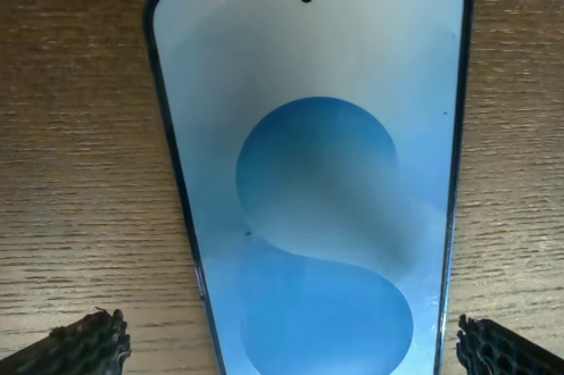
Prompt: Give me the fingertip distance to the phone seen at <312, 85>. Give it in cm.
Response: It's 6.4 cm.

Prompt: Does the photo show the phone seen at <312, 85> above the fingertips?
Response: Yes.

